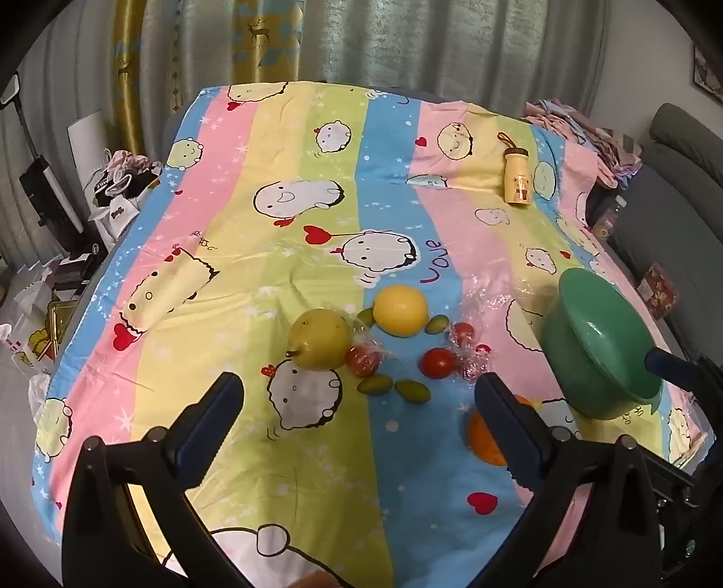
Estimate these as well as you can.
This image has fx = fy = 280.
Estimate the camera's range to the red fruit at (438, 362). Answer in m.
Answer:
0.251 meters.
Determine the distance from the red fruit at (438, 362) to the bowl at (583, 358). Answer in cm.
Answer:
14.7 centimeters.
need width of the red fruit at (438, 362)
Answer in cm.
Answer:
3.6 centimeters.
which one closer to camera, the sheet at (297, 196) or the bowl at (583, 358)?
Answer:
The bowl.
